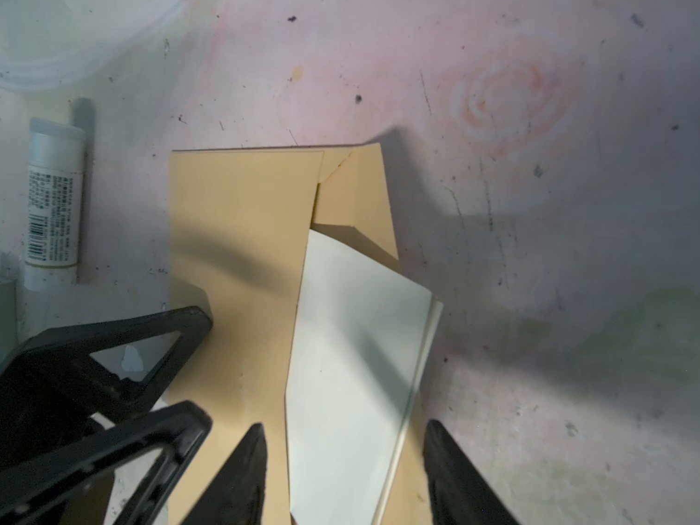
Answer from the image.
- In a left-right flipped copy of this picture, which side would the letter be on relative to the envelope, left or right?
- Left
- With sorted(objs, key=lambda o: o.x), would the envelope appear after or before a detection at the image's centre column?
- Before
